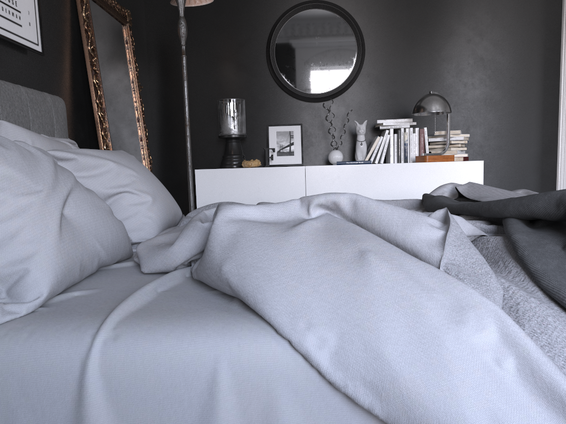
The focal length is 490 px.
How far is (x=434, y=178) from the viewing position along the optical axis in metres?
4.07

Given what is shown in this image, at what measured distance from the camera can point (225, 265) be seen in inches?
43.5

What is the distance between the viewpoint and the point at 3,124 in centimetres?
189

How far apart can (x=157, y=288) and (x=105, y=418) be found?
0.36 metres

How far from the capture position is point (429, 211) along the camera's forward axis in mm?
1916

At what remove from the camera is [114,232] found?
1.51 metres

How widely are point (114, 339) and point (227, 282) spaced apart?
0.26 m

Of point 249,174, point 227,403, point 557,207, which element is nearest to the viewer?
point 227,403

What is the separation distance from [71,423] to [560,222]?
4.00 feet

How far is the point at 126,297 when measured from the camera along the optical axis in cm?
112

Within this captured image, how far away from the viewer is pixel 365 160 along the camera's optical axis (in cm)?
435

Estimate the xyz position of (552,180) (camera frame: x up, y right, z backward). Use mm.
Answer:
(392, 2577, -4687)

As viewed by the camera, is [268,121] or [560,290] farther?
[268,121]

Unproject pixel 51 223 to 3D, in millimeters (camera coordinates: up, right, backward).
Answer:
(-5, -573, -1211)

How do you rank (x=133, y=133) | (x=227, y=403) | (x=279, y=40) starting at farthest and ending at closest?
(x=279, y=40) > (x=133, y=133) > (x=227, y=403)

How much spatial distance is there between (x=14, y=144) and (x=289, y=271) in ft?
2.86

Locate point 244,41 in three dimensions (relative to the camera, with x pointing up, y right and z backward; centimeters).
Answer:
(170, -37, -461)

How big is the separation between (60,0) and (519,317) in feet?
10.1

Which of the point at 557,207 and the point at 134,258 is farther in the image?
the point at 134,258

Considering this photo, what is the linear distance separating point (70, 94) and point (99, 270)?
191 centimetres

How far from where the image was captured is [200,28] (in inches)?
182

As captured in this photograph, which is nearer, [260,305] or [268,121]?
[260,305]

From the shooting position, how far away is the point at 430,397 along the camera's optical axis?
853 millimetres
